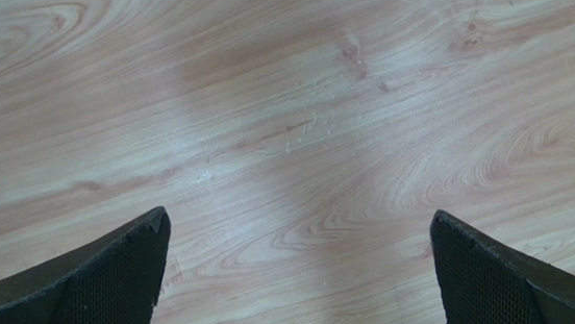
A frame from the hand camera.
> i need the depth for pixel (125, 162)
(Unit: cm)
32.6 centimetres
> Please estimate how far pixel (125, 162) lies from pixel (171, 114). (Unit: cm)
4.8 centimetres
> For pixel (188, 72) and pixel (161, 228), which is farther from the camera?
pixel (188, 72)
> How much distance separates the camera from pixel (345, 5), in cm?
31.3 centimetres
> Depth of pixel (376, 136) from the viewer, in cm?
33.8 centimetres
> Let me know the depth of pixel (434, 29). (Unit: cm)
32.3 centimetres
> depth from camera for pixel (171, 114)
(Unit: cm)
32.1 centimetres
